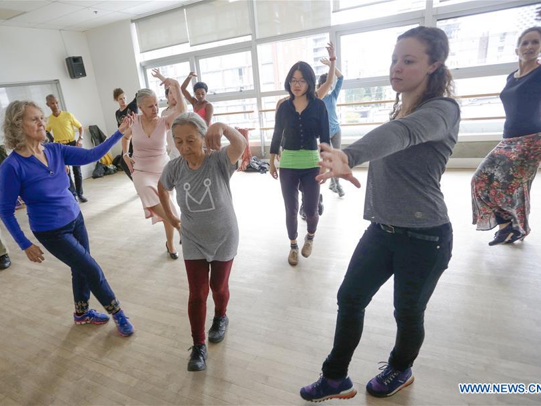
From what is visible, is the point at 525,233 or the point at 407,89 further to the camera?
the point at 525,233

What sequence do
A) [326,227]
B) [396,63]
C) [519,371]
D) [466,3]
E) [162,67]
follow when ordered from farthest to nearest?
[162,67] → [466,3] → [326,227] → [519,371] → [396,63]

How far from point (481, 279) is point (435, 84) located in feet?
6.16

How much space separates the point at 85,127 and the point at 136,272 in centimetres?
598

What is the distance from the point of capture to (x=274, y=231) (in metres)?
3.57

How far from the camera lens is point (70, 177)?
529cm

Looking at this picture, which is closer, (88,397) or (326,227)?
(88,397)

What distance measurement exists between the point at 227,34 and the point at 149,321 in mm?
5731

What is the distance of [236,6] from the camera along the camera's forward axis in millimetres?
6003

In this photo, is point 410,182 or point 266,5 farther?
point 266,5

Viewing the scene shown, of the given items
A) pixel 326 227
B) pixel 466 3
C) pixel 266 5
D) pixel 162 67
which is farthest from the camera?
pixel 162 67

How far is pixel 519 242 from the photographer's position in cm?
288

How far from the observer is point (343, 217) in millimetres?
3745

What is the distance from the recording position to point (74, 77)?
7.09m

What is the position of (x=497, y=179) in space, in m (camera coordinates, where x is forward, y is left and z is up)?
(2.72, -1.86, 0.20)

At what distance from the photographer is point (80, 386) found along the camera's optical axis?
5.83ft

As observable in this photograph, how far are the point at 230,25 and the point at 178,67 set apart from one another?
5.63 ft

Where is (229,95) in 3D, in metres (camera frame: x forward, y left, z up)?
(6.83, 0.86, 2.26)

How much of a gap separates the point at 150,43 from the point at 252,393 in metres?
7.42

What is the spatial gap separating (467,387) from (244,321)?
4.15 ft

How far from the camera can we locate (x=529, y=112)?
252 centimetres

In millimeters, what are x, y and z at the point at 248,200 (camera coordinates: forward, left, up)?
(4631, 318, 38)

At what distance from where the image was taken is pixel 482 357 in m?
1.73
